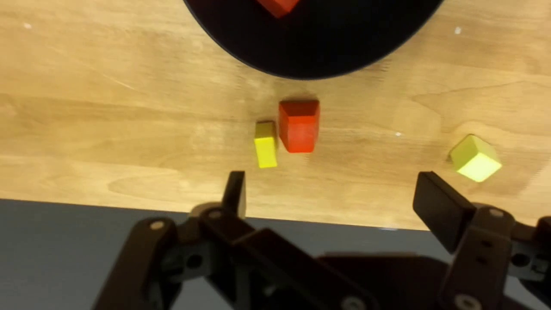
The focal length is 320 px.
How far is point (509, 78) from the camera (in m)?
0.292
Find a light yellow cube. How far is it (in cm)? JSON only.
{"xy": [475, 159], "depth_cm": 31.0}
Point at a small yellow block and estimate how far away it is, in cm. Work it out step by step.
Location: (265, 147)
Opposite edges: (264, 121), (267, 168)
Size in pixels = sqrt((267 - 264)^2 + (168 - 121)^2) = 47 px
Physical size: about 4.7 cm
Depth = focal length * physical size / size in pixels = 320 * 4.7 / 47 = 32.0 cm
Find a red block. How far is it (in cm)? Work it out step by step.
Location: (299, 126)
Opposite edges: (299, 100), (299, 153)
Size in pixels = 153 - 100 = 53 px
Physical size: about 5.0 cm
Depth = focal length * physical size / size in pixels = 320 * 5.0 / 53 = 30.2 cm
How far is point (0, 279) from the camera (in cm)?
48.8
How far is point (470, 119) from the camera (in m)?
0.319
